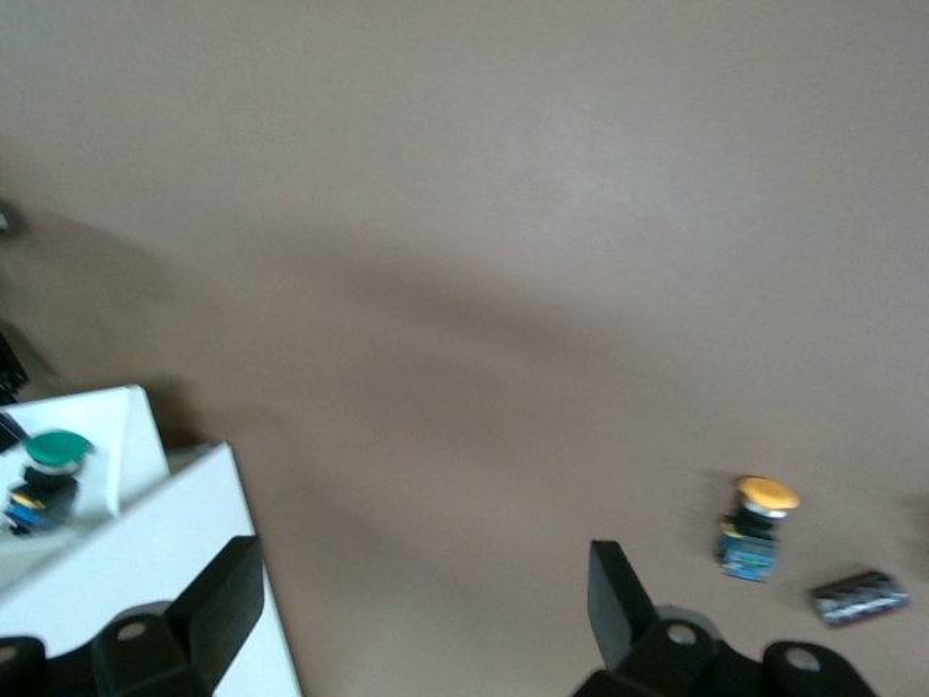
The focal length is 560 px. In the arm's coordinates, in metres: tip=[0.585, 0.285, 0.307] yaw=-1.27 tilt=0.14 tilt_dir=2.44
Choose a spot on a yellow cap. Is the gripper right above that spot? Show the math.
Yellow cap: at (770, 494)
Spot straight below the gripper: (494, 351)
Error right in the image ≈ 0.221 m
Error up in the image ≈ -0.109 m
Image right, in the arm's axes = (cos(yaw), sin(yaw)) = (cos(-1.27), sin(-1.27)) = (0.296, -0.955)
Image up, in the arm's axes = (-sin(yaw), cos(yaw)) = (0.955, 0.296)
Move = error right * image right + error up * image up = 0.221 * (0.296, -0.955) + (-0.109) * (0.955, 0.296) = (-0.039, -0.243) m
Goal = tip + move = (0.585, 0.285) + (-0.039, -0.243) = (0.546, 0.042) m
Distance to move = sqrt((-0.039)^2 + (-0.243)^2) = 0.246 m
Lined up (within 0.02 m)? 0.246 >= 0.02, so no
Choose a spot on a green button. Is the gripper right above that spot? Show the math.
Green button: at (55, 449)
Spot straight below the gripper: (494, 351)
Error right in the image ≈ -0.337 m
Error up in the image ≈ -0.064 m
Image right, in the arm's axes = (cos(yaw), sin(yaw)) = (cos(-1.27), sin(-1.27)) = (0.296, -0.955)
Image up, in the arm's axes = (-sin(yaw), cos(yaw)) = (0.955, 0.296)
Move = error right * image right + error up * image up = -0.337 * (0.296, -0.955) + (-0.064) * (0.955, 0.296) = (-0.161, 0.303) m
Goal = tip + move = (0.585, 0.285) + (-0.161, 0.303) = (0.424, 0.588) m
Distance to move = sqrt((-0.161)^2 + 0.303^2) = 0.343 m
Lined up (within 0.02 m)? 0.343 >= 0.02, so no
